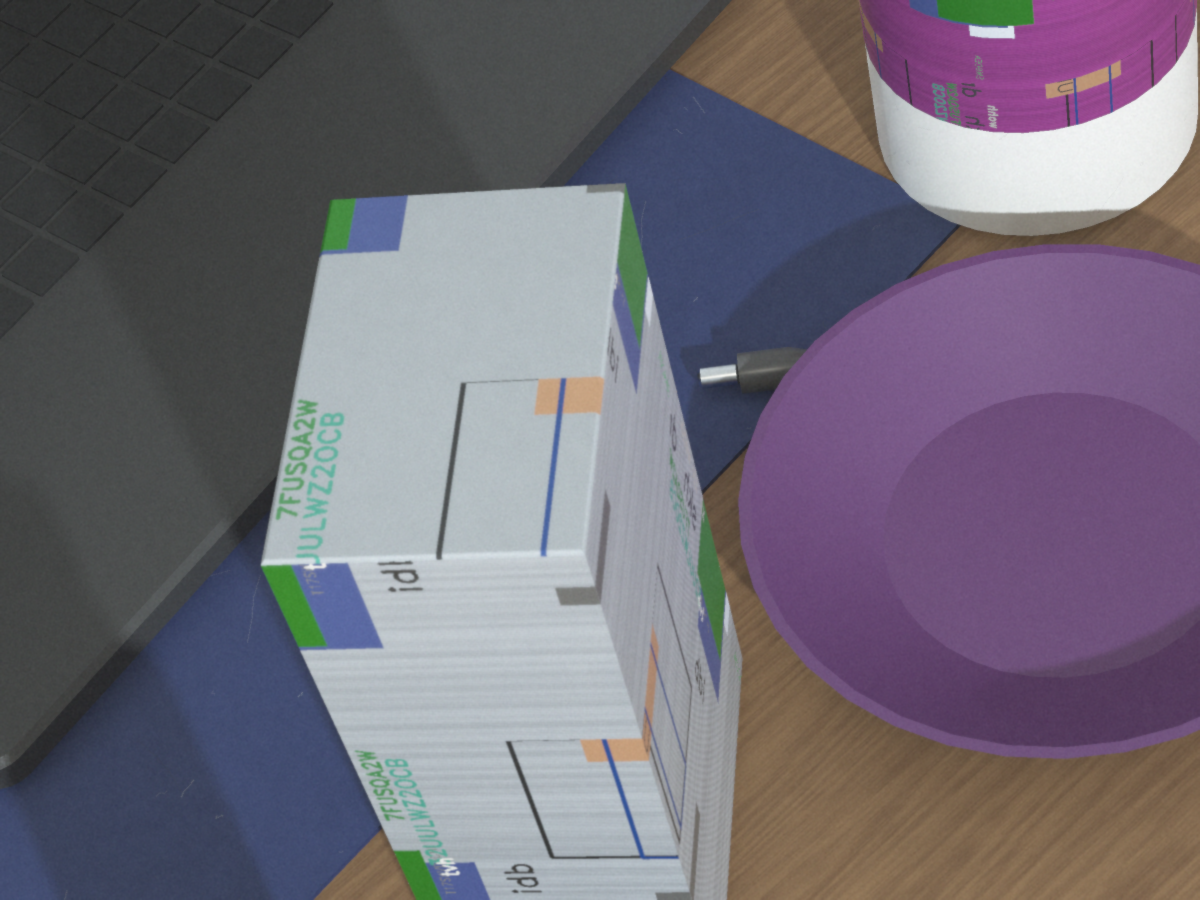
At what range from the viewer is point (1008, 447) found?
720mm

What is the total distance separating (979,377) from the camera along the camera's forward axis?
0.731 metres

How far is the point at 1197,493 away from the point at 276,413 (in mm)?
241

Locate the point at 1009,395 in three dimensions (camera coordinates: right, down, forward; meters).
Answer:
(0.105, -0.014, 0.730)

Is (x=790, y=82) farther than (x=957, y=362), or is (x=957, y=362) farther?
(x=790, y=82)

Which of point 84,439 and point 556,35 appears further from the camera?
point 556,35

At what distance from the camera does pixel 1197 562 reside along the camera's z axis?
2.262 feet

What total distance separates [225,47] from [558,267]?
32.5 cm

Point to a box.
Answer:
(509, 551)

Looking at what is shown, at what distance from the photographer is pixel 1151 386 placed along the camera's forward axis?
2.365 ft

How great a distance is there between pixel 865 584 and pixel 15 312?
258mm

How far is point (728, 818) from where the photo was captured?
66.5 centimetres

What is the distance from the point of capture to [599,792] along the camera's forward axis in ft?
1.891

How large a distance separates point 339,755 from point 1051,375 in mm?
205

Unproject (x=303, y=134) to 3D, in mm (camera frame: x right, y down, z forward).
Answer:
(-85, -91, 820)

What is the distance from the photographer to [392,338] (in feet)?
1.799

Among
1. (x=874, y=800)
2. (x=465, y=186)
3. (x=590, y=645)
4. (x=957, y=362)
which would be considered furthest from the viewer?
(x=465, y=186)

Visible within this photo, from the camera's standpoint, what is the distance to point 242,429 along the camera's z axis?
2.480 feet
